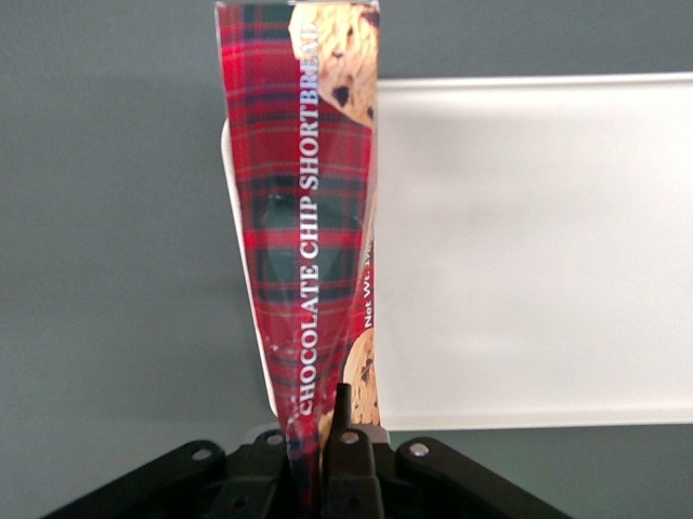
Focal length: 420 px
depth of the red cookie box at x=310, y=231: 90 mm
the surface at x=155, y=338 distance from viewpoint: 314 mm
depth order the surface at x=246, y=149 vs the surface at x=498, y=319 - farther: the surface at x=498, y=319
range to the surface at x=369, y=271: 171 mm
range to the surface at x=152, y=415: 347 mm
greater camera distance (the surface at x=657, y=52, the surface at x=156, y=433): the surface at x=156, y=433
distance the red cookie box at x=310, y=231 to the surface at x=498, y=319: 238 mm
